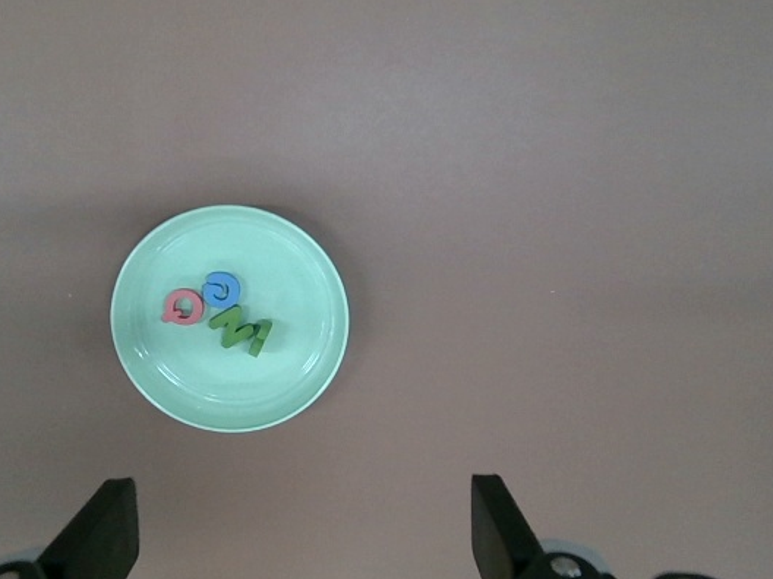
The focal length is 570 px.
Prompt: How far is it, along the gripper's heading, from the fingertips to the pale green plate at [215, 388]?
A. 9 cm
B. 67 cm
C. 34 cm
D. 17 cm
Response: C

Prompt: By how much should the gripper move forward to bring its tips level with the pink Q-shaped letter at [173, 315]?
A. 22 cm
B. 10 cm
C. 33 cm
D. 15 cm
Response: C

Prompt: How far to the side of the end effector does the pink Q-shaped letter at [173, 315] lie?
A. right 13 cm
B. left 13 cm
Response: B

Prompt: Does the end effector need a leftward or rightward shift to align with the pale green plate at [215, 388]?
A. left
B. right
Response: A

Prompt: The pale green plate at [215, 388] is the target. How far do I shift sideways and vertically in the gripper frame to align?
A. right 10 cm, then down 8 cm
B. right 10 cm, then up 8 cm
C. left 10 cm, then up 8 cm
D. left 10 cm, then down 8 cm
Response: D

